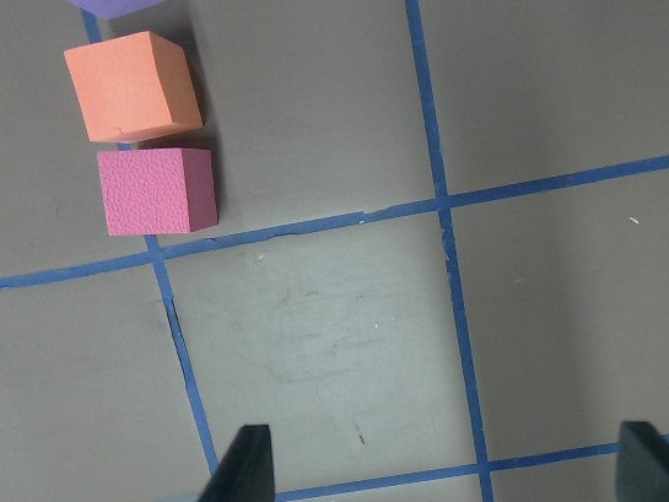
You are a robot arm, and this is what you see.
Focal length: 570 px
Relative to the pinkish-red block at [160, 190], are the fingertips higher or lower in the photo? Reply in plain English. The fingertips are lower in the photo.
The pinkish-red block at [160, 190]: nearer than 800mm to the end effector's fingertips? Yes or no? yes
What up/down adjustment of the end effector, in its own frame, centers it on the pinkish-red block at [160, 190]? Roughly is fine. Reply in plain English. The TCP, moving up or down in the gripper frame to center on the pinkish-red block at [160, 190], needs to go 58mm up.
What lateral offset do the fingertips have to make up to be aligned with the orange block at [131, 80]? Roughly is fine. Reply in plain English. The off-center distance of the orange block at [131, 80] from the gripper centerline is 199mm left.
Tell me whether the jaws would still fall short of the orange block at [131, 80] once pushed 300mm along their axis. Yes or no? no
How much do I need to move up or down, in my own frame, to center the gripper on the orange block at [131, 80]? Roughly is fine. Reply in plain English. The up/down offset of the orange block at [131, 80] from the tool axis, in the gripper's own frame, is 131mm up.
